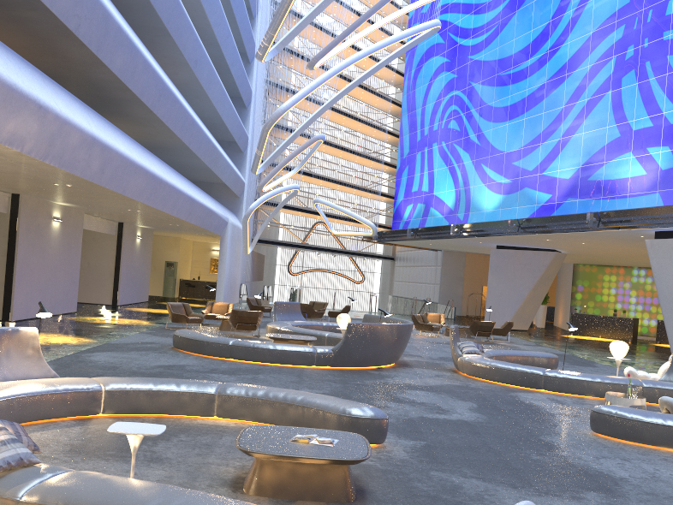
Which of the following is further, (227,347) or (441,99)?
(441,99)

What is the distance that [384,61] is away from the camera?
32.0m

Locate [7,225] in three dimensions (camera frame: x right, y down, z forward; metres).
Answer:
(-8.83, -0.72, 20.14)

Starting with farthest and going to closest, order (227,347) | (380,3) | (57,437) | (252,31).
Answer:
(252,31) → (380,3) → (227,347) → (57,437)

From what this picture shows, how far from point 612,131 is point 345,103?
32.0m

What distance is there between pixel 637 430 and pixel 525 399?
11.6 ft

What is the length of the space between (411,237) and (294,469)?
33.6 metres

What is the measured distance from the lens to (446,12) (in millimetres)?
41691

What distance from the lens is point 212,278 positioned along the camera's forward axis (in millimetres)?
47741

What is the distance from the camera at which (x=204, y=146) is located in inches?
1125

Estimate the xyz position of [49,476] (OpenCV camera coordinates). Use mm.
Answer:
(-1896, 1477, 4908)

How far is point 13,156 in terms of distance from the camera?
41.0ft

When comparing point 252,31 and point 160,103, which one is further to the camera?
point 252,31

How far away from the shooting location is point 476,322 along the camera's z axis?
26.7 meters

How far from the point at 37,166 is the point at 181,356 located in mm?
4659

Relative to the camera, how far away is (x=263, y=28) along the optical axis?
100 ft

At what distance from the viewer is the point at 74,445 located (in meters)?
7.40

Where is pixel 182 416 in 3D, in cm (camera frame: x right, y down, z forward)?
(-191, 203, 929)

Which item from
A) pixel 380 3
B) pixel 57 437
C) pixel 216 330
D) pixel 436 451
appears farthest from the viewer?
pixel 380 3

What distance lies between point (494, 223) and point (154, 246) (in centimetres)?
2072

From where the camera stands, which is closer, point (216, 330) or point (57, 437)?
point (57, 437)

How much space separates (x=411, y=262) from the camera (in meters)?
59.1

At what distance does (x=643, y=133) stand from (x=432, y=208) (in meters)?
16.0
